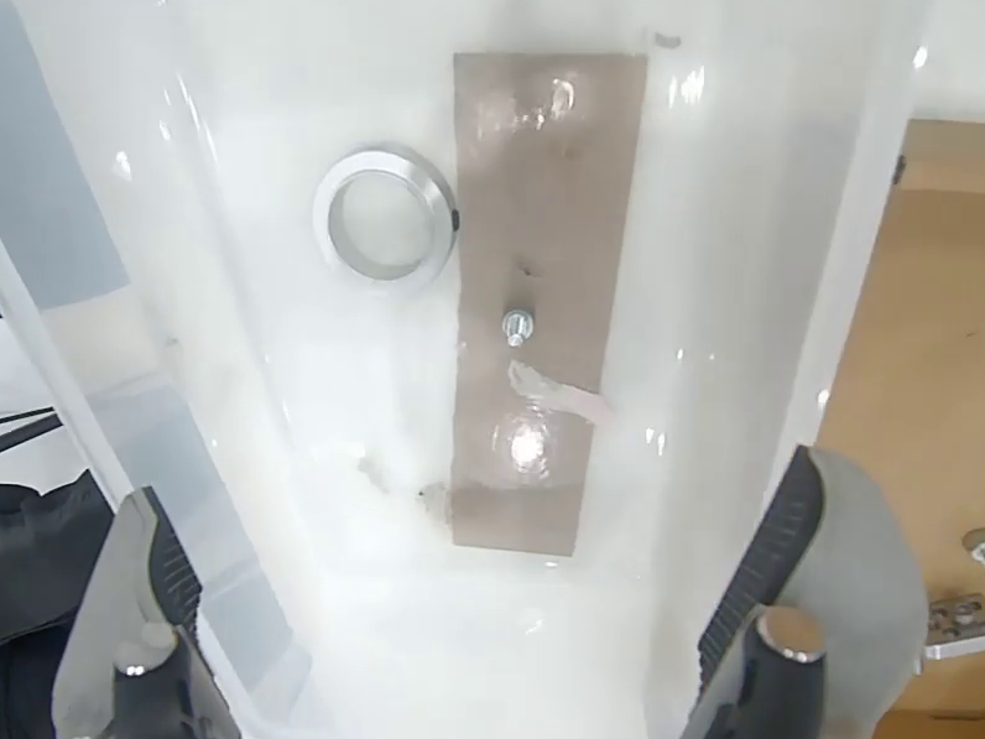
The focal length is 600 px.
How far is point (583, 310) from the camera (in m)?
0.229
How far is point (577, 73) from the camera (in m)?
0.183
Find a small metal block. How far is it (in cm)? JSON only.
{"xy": [962, 619], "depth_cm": 27.8}
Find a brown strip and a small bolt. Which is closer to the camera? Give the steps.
Brown strip: at (547, 199), depth ~ 20.7 cm
Small bolt: at (519, 326), depth ~ 23.1 cm
Compare the depths: 20.7 < 23.1
Closer: brown strip
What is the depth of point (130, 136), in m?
0.208
